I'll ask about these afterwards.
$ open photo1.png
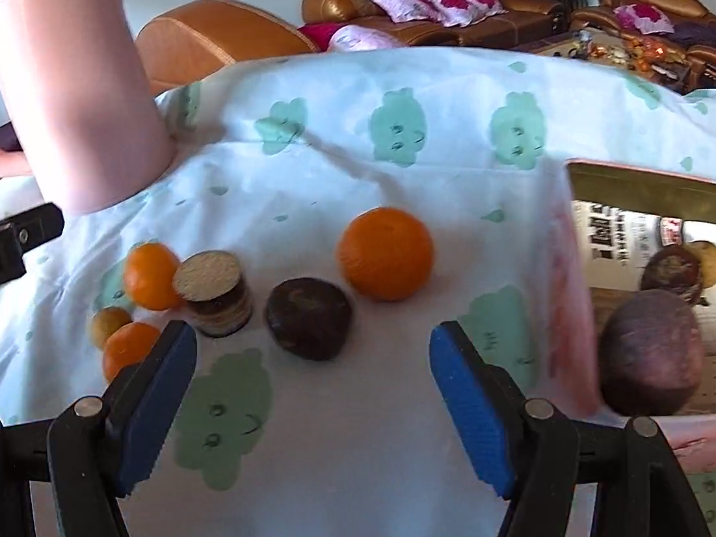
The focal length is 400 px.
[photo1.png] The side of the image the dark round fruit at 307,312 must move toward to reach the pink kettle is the left.
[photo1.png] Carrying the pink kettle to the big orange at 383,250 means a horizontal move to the right in the frame.
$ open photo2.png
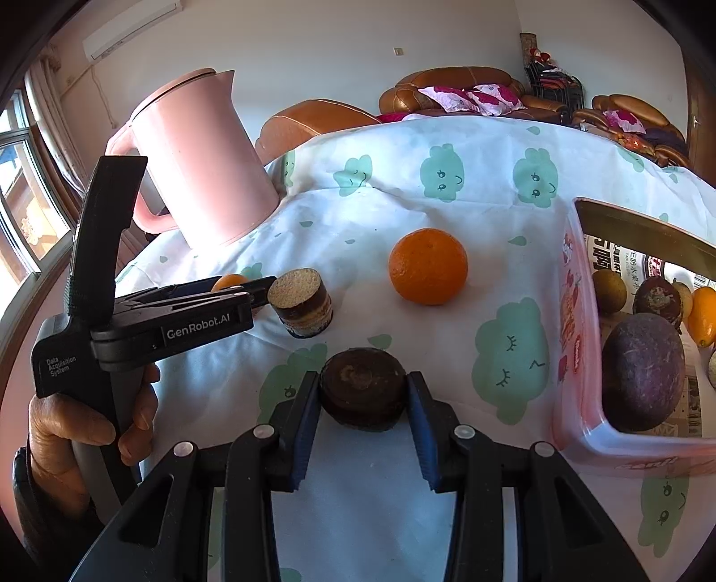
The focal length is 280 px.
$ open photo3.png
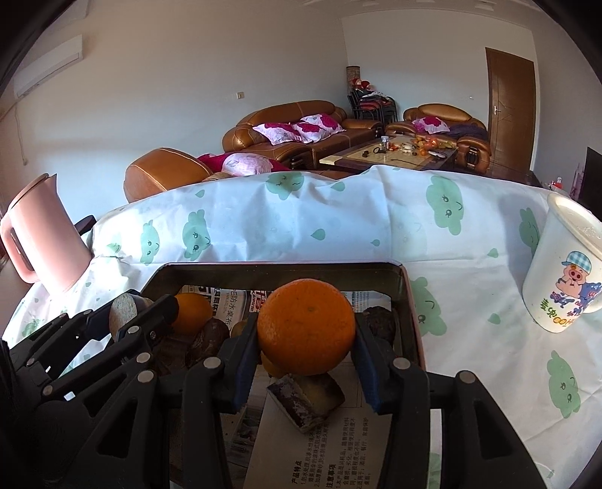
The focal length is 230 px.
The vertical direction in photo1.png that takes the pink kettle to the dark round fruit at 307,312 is down.
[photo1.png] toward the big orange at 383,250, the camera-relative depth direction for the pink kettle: closer
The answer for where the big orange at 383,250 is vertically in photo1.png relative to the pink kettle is down.
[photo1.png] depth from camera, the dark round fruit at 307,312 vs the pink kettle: closer
